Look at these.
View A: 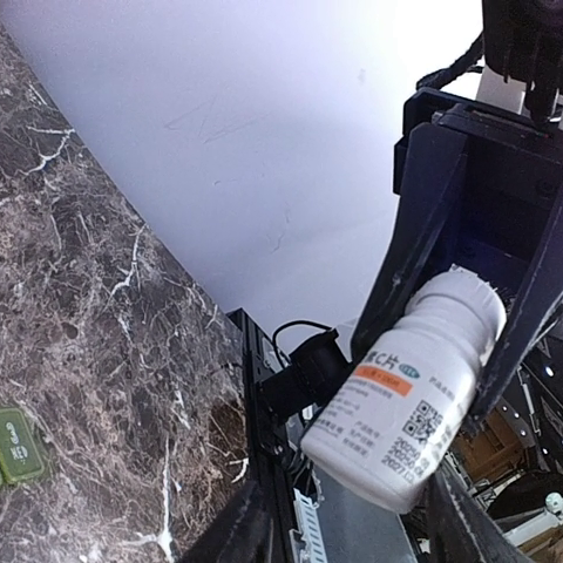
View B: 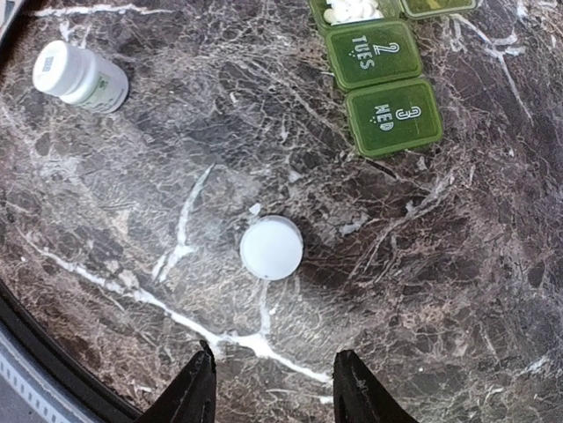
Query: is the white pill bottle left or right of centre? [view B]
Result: Left
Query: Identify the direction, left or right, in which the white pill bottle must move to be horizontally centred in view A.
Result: Left
